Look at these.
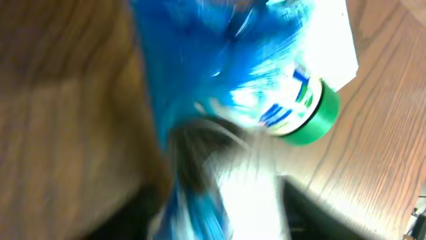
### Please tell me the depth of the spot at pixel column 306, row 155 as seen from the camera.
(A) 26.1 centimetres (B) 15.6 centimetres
(A)

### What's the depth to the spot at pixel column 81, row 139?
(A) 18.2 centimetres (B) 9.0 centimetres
(A)

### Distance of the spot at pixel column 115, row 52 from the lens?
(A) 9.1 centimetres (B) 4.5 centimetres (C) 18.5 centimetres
(C)

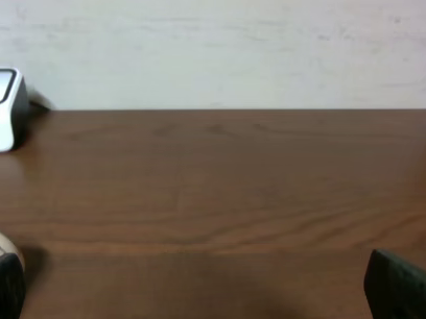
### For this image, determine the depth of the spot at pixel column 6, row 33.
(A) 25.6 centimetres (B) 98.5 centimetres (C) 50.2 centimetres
(C)

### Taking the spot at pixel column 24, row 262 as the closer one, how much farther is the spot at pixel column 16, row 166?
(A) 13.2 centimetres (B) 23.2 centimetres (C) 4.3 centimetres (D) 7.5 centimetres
(A)

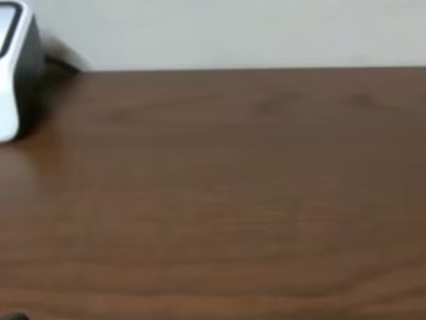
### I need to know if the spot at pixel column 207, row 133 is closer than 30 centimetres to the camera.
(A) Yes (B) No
(B)

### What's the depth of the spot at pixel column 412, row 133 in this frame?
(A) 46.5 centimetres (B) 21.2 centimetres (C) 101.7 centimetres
(A)

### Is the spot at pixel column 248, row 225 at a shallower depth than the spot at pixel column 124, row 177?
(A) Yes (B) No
(A)

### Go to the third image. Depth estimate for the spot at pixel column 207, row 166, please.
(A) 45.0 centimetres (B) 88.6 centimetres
(A)

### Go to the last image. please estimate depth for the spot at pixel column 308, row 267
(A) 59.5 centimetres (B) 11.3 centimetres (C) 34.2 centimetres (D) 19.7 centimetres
(C)

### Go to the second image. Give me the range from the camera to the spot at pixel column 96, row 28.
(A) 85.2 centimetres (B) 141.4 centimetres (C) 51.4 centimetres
(C)

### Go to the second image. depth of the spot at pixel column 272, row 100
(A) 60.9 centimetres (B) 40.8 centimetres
(A)

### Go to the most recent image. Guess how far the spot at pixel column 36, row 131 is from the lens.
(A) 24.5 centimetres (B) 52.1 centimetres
(B)

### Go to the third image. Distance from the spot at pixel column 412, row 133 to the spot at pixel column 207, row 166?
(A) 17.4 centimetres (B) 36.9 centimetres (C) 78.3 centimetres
(A)

